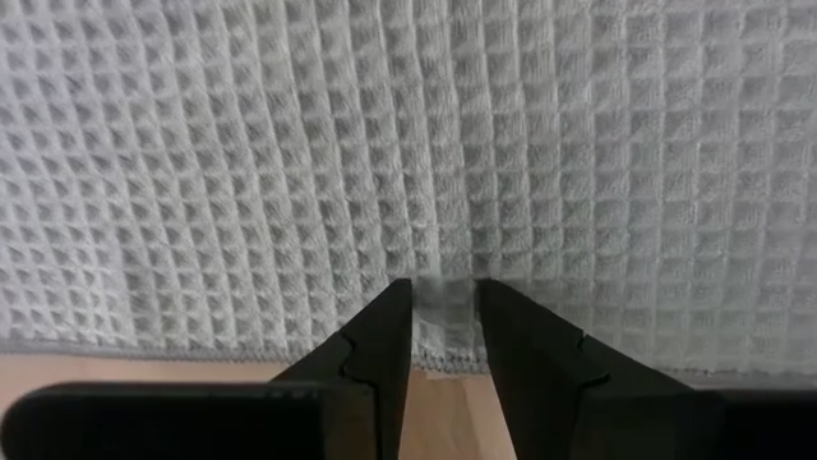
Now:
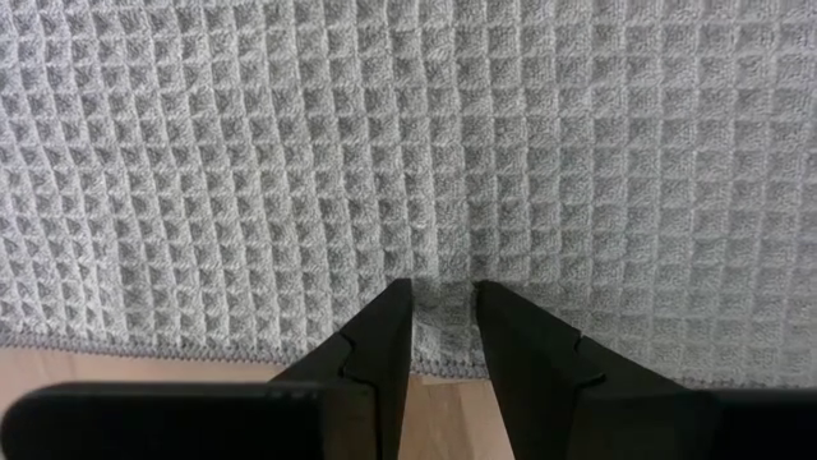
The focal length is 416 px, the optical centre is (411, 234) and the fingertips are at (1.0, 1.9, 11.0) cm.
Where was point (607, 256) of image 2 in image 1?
[609, 250]
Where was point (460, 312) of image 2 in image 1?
[464, 310]
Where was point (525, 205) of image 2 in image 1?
[526, 201]
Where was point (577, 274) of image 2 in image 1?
[580, 269]
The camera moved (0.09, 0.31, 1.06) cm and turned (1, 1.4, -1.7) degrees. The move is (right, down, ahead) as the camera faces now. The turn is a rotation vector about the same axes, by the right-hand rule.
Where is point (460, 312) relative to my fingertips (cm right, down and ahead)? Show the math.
In image 1: (464, 310)
Lens distortion: small
With the camera's turn undone = (464, 310) rotated by (-1, -1.4, 1.7) degrees = (451, 319)
Parallax in x = 451 - 460 = -9 px, too small to triangulate
Depth ~ 11.0 cm
Right of the camera = (x - centre x) * depth / focal length = (460 - 411) * 11.0 / 416 = 1.3 cm
Down from the camera = (y - centre y) * depth / focal length = (312 - 234) * 11.0 / 416 = 2.1 cm
From the fingertips = (right, down, depth) - fingertips = (1.3, 2.1, 11.0) - (1.0, 1.9, 11.0) = (0.3, 0.2, 0.0) cm
Between the fingers? yes
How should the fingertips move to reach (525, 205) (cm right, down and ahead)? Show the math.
In image 1: (526, 201)
Lens distortion: small
With the camera's turn undone = (526, 201) rotated by (-1, -1.4, 1.7) degrees = (516, 212)
Parallax in x = 516 - 525 = -9 px, too small to triangulate
Depth ~ 10.2 cm
Right of the camera = (x - centre x) * depth / focal length = (525 - 411) * 10.2 / 416 = 2.8 cm
Down from the camera = (y - centre y) * depth / focal length = (205 - 234) * 10.2 / 416 = -0.7 cm
From the fingertips = (right, down, depth) - fingertips = (2.8, -0.7, 10.2) - (1.0, 1.9, 11.0) = (1.8, -2.6, -0.8) cm
Between the fingers? no
